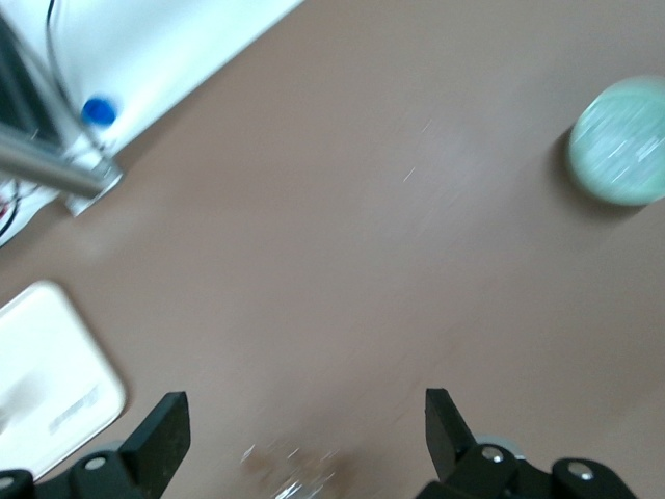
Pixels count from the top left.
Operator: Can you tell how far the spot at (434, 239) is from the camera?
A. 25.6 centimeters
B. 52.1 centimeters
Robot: B
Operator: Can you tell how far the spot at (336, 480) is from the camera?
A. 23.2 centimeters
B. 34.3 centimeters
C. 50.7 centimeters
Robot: C
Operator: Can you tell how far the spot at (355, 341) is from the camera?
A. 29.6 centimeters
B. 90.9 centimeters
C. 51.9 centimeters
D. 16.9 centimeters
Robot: C
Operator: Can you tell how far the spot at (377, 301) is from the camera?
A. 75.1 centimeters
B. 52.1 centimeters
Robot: B
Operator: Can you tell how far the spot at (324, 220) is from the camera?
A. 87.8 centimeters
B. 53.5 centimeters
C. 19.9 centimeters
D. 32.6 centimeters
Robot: B
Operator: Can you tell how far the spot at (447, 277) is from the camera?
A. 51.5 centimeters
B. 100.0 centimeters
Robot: A
